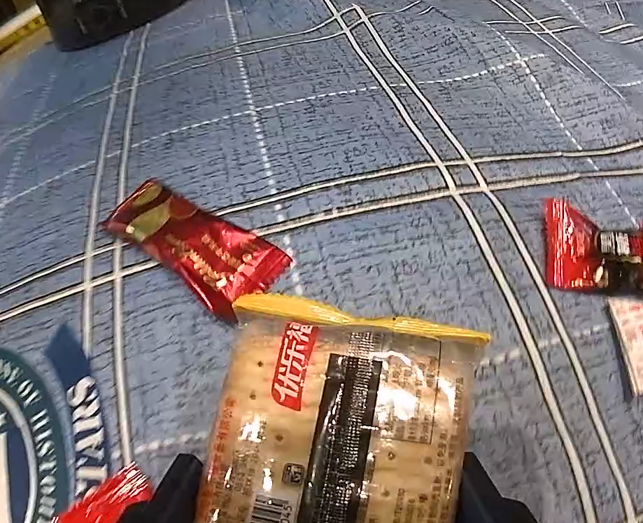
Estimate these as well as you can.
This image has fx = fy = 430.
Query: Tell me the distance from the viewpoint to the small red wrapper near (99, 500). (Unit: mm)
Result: about 108 millimetres
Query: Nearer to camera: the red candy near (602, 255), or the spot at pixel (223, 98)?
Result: the red candy near (602, 255)
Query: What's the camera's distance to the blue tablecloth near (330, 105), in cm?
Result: about 21.0 centimetres
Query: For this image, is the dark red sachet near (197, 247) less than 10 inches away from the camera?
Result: yes
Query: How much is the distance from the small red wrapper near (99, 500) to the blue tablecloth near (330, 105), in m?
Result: about 0.199 metres
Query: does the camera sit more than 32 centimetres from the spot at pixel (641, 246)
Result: no
